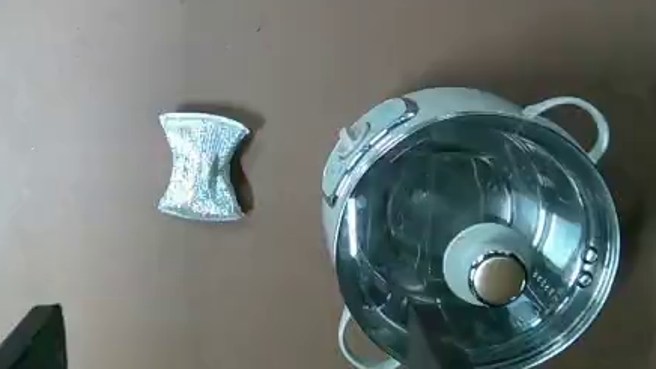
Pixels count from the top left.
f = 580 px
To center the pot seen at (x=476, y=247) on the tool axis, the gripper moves 6.4 inches right and 3.4 inches down.
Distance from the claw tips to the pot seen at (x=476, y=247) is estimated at 13.3 inches.
